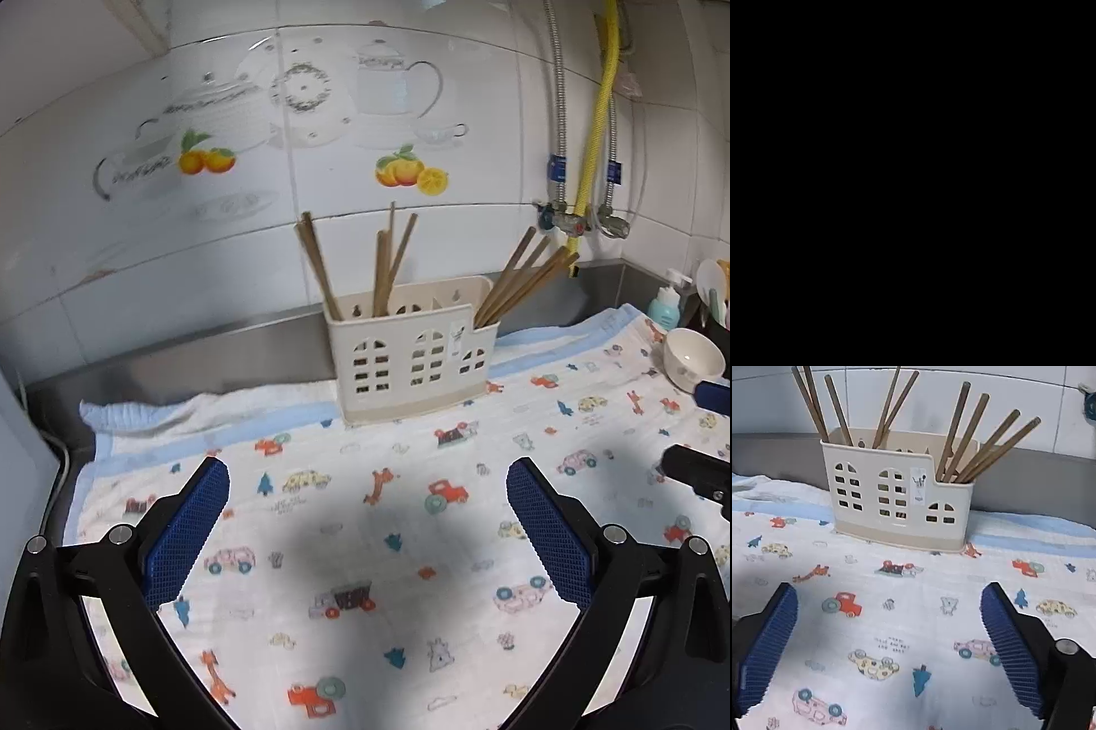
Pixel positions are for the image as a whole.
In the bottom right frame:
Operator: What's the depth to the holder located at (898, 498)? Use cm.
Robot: The camera is 37.3cm from the holder located at (898, 498).
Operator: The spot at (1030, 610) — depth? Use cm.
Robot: Depth: 33.8cm.
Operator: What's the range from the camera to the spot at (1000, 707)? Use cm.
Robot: The spot at (1000, 707) sits about 24.9cm away.
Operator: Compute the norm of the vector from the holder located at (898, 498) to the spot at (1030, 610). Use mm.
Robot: Close to 211mm.
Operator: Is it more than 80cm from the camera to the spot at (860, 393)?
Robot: No.
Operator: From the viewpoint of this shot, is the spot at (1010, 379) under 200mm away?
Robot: No.
